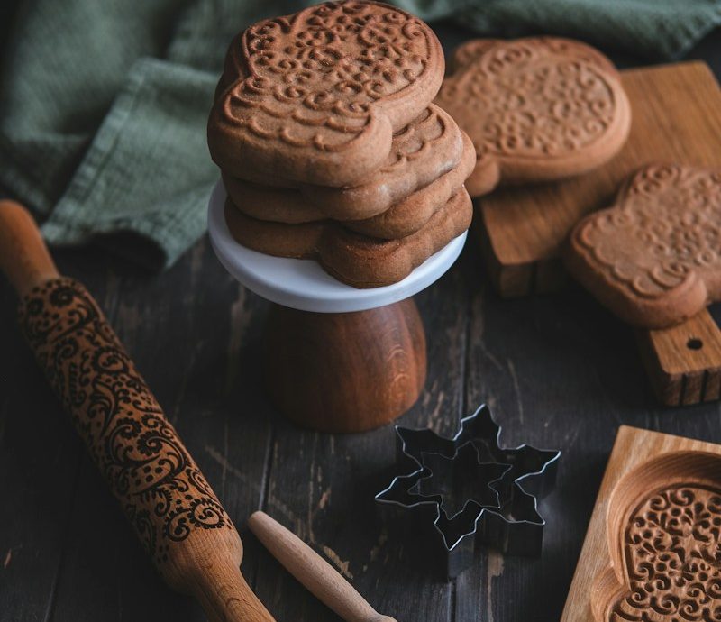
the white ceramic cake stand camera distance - 85.6 centimetres.
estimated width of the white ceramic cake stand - 13.7 centimetres.
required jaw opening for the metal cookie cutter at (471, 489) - 8.5 centimetres.
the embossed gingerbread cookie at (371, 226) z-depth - 79.2 centimetres.
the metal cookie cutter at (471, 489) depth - 86.4 centimetres.
